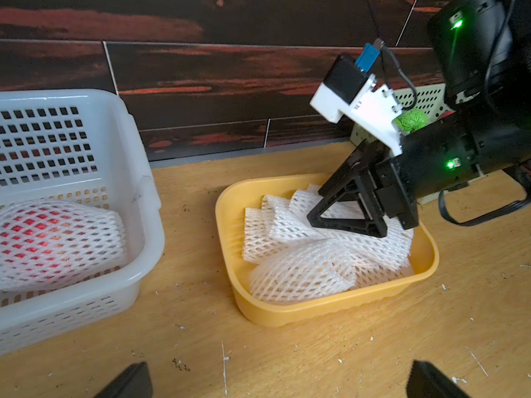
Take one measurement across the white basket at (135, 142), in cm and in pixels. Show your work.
True span ≈ 24.0 cm
Opposite edges: (9, 92), (19, 348)
Apparent span = √((19 - 9)² + (348 - 92)²) = 256 px
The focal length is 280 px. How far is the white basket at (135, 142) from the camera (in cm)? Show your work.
Distance from the camera = focal length × true span / apparent span = 280 × 24.0 / 256 = 26.2 cm
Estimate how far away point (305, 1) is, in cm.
35.6
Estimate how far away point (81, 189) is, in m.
0.35
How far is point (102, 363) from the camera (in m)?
0.25
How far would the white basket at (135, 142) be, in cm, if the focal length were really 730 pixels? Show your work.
Distance from the camera = focal length × true span / apparent span = 730 × 24.0 / 256 = 68.4 cm
